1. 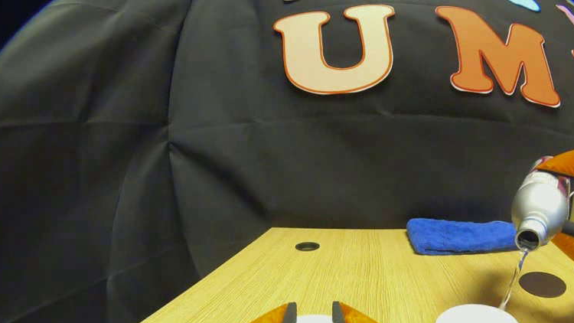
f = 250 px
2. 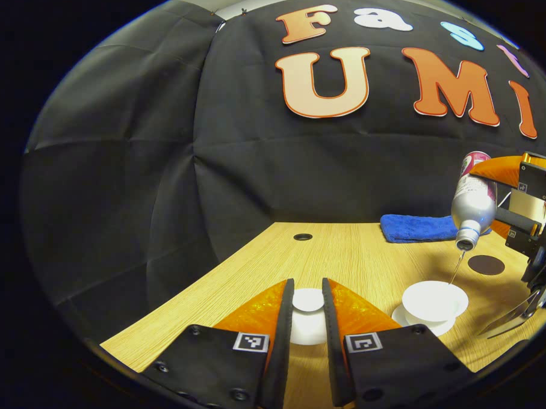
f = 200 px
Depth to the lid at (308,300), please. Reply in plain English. Roughly 4.4 inches.
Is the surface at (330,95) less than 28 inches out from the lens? yep
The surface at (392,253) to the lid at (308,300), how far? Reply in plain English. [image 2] My estimate is 14.8 inches.
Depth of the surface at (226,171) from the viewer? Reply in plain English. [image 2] Somewhere near 26.4 inches.
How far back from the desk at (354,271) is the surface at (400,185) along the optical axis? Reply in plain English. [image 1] 7.1 inches.
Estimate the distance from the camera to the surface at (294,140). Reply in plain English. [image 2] Maybe 23.2 inches.
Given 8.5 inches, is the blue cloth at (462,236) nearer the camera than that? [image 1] nope
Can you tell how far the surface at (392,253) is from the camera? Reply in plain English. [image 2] Maybe 14.9 inches.
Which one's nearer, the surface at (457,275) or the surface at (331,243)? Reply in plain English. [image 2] The closer one is the surface at (457,275).
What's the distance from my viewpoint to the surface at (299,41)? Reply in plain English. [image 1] Roughly 23.6 inches.
